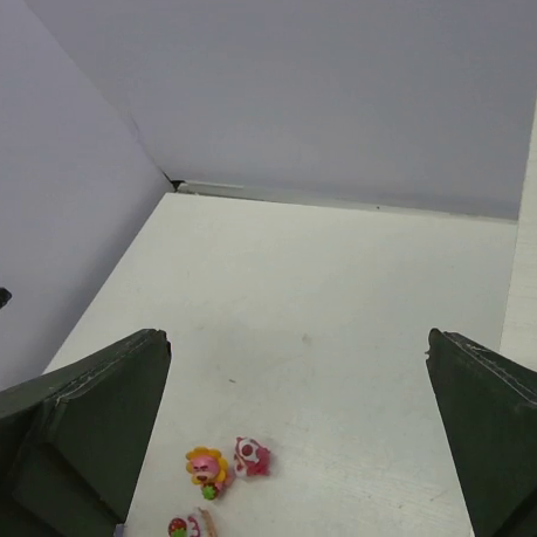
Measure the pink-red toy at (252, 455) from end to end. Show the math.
Actual span ~ 4.6 cm
Endpoints: (252, 439), (252, 475)
Span in pixels = 475 - 439 = 36 px
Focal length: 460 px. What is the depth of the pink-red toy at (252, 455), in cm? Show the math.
Depth = focal length * actual span / span in pixels = 460 * 4.6 / 36 = 58.8 cm
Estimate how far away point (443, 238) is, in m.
0.72
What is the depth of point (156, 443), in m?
0.68
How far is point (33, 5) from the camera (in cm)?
77.2
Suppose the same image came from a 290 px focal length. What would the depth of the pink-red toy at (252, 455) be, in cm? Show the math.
Depth = focal length * actual span / span in pixels = 290 * 4.6 / 36 = 37.1 cm
